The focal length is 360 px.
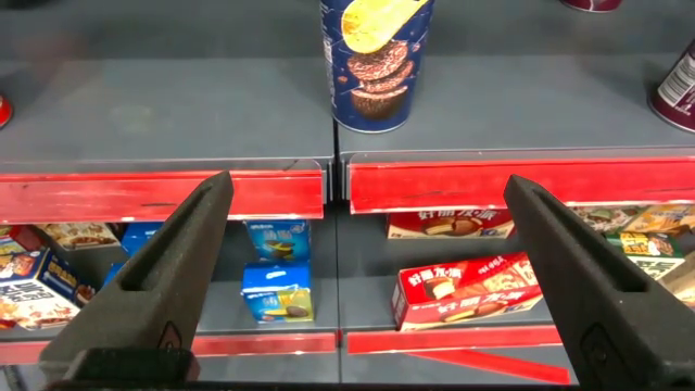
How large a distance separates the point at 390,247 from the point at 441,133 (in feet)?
1.312

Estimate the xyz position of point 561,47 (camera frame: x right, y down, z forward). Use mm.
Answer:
(215, -146, 354)

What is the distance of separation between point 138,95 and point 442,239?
534 mm

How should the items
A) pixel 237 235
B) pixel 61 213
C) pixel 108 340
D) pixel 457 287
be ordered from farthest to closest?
pixel 237 235, pixel 457 287, pixel 61 213, pixel 108 340

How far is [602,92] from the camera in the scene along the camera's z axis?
310mm

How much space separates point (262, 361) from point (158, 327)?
0.557 metres

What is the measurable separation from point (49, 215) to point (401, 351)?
490 millimetres

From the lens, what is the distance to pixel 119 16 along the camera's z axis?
15.21 inches

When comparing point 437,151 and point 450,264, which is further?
point 450,264

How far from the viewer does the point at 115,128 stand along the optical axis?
278 mm

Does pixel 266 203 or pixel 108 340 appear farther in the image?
pixel 266 203

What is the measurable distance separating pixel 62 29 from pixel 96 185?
23.3 cm

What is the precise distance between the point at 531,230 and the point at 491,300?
463 mm

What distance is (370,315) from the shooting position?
0.569m

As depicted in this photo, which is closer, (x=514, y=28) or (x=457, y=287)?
(x=514, y=28)

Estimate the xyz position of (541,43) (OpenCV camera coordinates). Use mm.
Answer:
(195, -151, 357)

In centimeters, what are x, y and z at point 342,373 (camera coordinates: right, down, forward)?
(-0.7, 28.4, 56.1)

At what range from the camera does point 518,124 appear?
11.28 inches

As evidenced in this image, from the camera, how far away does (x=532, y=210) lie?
108mm

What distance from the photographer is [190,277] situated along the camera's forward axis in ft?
0.290

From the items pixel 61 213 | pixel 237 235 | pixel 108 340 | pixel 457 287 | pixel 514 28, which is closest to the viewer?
pixel 108 340

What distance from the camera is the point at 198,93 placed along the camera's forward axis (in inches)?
12.00

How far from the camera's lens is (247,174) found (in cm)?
25.4
